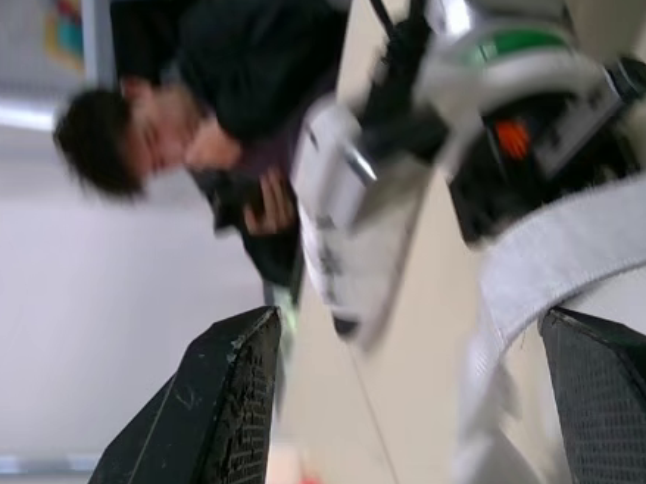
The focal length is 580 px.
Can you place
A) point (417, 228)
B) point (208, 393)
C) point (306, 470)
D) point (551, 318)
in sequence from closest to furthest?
point (208, 393)
point (551, 318)
point (417, 228)
point (306, 470)

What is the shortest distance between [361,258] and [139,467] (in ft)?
1.244

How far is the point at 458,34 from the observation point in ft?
0.720

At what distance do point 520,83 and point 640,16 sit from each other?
6.5cm

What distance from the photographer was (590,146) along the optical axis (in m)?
0.172

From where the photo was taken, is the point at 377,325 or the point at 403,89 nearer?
the point at 403,89

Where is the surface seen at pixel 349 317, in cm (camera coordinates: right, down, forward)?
(2.1, 6.1, 46.3)

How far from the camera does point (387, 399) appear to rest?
0.446 m

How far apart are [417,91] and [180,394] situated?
0.469 ft

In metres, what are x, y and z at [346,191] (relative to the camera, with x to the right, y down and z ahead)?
(0.008, -0.016, 0.190)

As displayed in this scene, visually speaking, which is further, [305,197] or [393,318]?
[393,318]

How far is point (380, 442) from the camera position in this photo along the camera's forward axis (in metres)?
0.451

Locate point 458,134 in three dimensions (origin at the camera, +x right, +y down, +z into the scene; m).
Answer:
(0.047, -0.037, 0.203)

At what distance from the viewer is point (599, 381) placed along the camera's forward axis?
0.077 metres

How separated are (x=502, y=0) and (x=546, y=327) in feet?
0.540

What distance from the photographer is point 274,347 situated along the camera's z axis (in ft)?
0.318

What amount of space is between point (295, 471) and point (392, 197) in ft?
1.838

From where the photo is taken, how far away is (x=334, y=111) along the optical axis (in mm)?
187

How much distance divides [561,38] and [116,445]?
0.695 feet

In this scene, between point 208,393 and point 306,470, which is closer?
point 208,393

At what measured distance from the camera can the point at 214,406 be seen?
2.64 inches

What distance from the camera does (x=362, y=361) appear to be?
51.1cm

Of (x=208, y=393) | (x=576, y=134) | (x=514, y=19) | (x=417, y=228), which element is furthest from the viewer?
(x=417, y=228)
